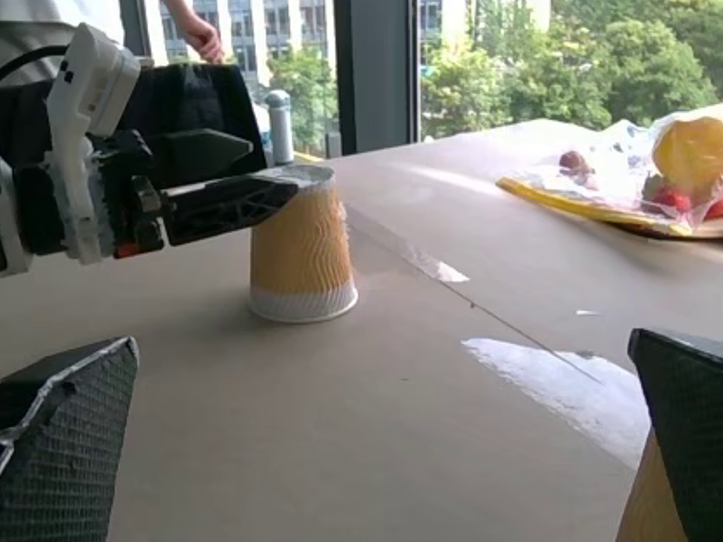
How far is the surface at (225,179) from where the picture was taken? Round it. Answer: About 37 centimeters.
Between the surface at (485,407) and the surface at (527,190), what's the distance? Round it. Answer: 32 centimeters or so.
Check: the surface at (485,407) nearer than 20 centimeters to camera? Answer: No.
